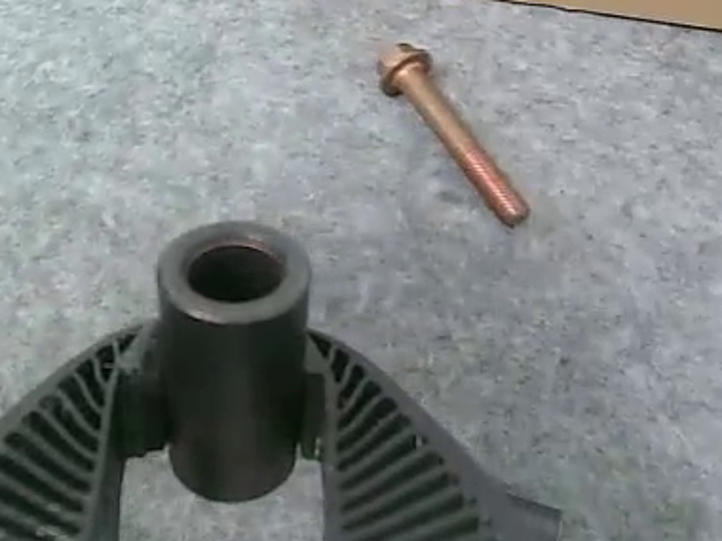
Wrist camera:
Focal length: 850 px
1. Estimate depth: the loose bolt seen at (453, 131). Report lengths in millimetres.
Roughly 284 millimetres.
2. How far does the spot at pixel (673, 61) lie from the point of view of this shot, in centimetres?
I'd say 31.0 centimetres.
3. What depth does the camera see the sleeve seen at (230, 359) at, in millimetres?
107 millimetres or so.
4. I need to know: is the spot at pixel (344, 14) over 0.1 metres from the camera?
yes
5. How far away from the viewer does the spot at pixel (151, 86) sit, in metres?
About 0.307 metres from the camera.
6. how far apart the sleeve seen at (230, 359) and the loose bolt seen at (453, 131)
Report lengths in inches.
~7.6 inches
